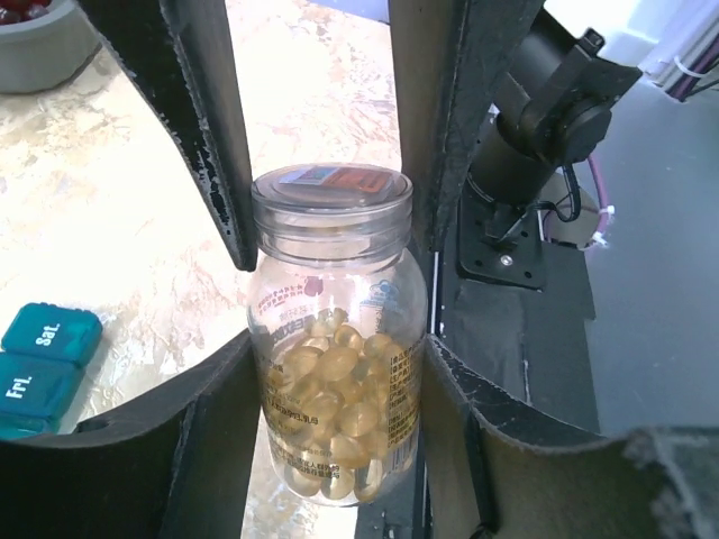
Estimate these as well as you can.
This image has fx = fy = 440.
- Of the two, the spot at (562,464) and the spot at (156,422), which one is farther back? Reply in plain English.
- When the spot at (562,464) and the spot at (156,422) are compared by camera distance, the farther is the spot at (156,422).
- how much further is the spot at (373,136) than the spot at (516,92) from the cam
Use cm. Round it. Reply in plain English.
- The camera's distance to the spot at (373,136) is greater than its distance to the spot at (516,92) by 12 centimeters.
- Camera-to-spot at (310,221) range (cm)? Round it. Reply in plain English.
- The depth of the spot at (310,221) is 9 centimeters.
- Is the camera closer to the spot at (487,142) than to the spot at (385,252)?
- nope
